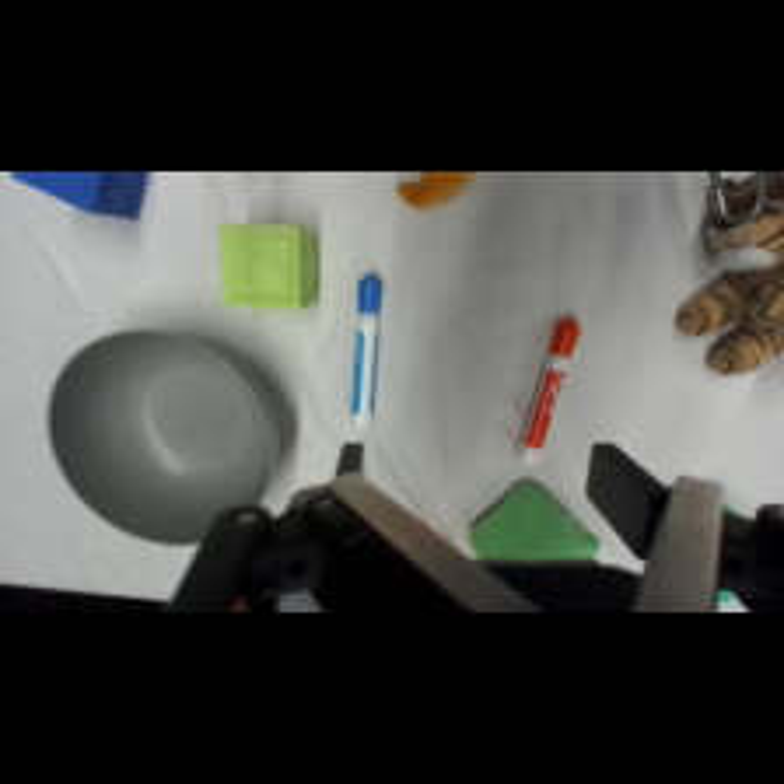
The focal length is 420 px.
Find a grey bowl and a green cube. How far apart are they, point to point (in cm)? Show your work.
Grey bowl: pixel (162, 432), depth ≈ 37.6 cm
Green cube: pixel (271, 267), depth ≈ 28.7 cm
Difference across the image ≈ 17.1 cm
Depth difference = 37.6 − 28.7 = 8.9 cm
Total distance = √(difference across the image² + depth difference²) = √(17.1² + 8.9²) = 19.3 cm
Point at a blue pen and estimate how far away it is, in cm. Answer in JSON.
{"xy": [365, 348], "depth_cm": 33.3}
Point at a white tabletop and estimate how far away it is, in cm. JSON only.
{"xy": [456, 299], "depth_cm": 33.1}
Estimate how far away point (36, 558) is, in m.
0.43
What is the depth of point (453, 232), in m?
0.32
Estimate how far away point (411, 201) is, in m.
0.31
